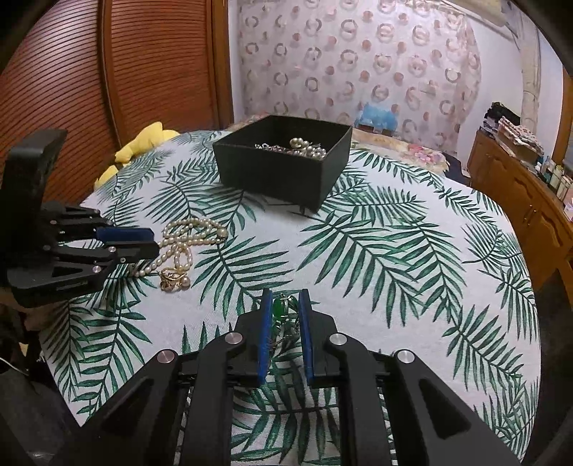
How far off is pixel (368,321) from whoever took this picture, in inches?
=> 5.4
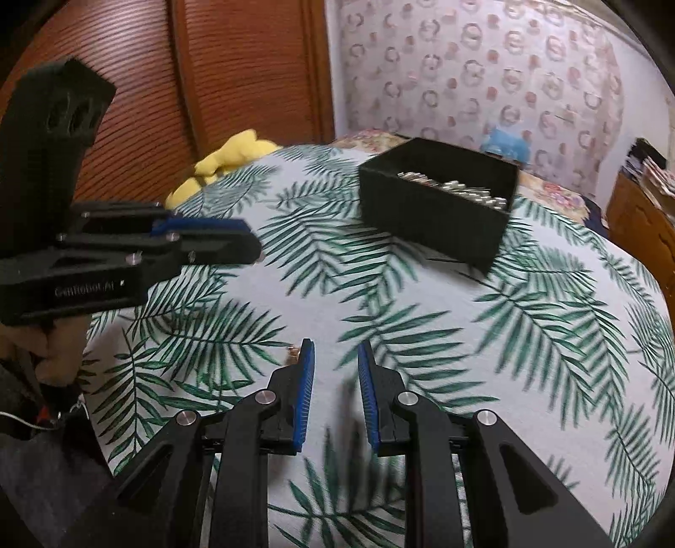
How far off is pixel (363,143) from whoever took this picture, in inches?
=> 47.7
